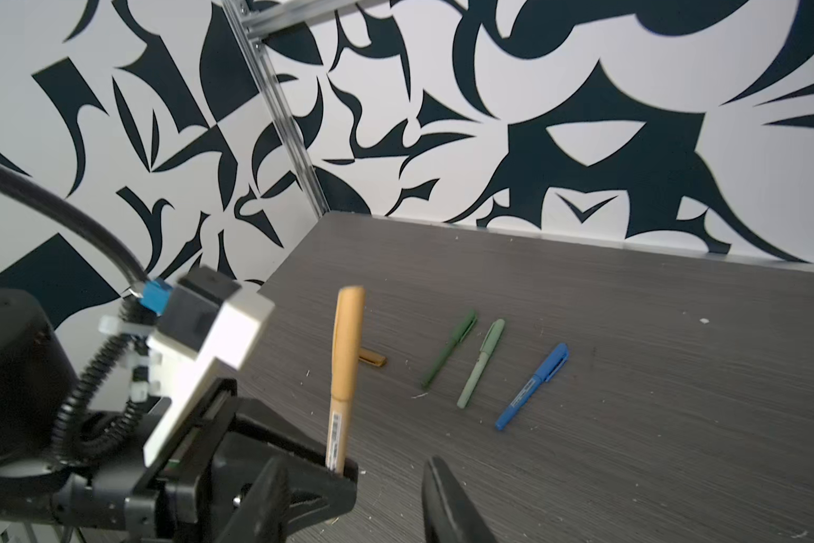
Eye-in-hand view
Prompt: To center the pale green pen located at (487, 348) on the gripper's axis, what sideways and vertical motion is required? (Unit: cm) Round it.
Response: 18 cm to the right, then 22 cm down

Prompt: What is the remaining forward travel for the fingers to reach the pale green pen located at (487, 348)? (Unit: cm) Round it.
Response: 33 cm

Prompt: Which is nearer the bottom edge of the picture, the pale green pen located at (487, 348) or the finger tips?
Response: the finger tips

